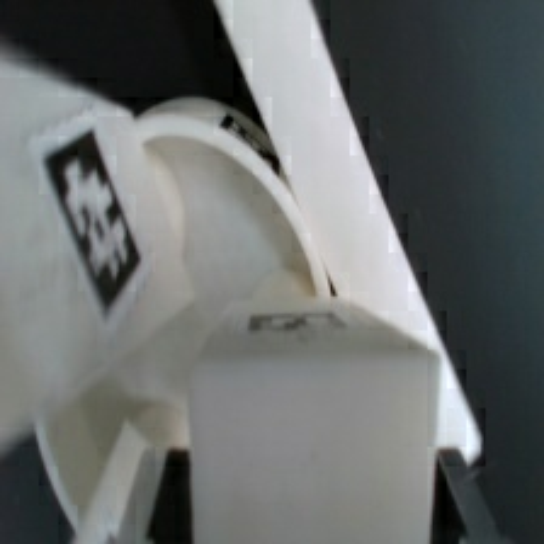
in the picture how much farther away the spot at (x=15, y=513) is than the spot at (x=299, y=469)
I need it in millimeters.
117
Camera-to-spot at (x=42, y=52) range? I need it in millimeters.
138
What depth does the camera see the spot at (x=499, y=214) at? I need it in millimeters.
142
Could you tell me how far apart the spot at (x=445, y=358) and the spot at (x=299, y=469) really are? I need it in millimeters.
80
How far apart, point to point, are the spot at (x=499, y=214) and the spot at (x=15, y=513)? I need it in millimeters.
219
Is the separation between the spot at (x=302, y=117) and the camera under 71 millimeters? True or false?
False.
